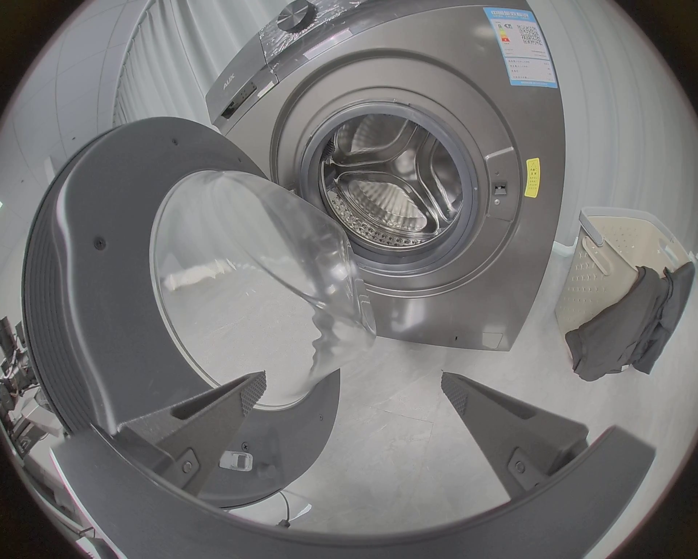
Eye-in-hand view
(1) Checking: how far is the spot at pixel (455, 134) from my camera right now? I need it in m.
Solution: The camera is 0.189 metres from the spot at pixel (455, 134).
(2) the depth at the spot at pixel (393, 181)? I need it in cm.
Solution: The depth is 53.4 centimetres.
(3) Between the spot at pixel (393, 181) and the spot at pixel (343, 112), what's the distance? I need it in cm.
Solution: They're about 34.9 centimetres apart.
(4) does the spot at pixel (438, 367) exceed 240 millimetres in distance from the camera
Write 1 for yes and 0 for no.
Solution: 1
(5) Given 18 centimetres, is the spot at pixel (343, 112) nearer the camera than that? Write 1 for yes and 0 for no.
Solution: 0
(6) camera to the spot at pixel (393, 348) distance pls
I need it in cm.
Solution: It's 59.7 centimetres away.
